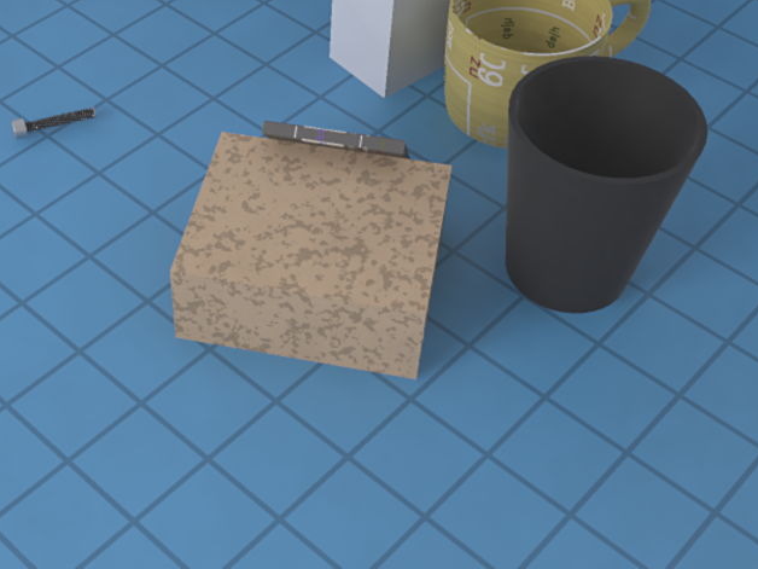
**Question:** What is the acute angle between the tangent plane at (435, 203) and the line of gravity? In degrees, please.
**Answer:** 90

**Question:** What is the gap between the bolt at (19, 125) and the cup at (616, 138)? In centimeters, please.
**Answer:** 21

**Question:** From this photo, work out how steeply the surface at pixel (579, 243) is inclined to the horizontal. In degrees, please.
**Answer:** 82

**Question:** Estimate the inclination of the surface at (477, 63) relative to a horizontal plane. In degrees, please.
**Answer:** 89

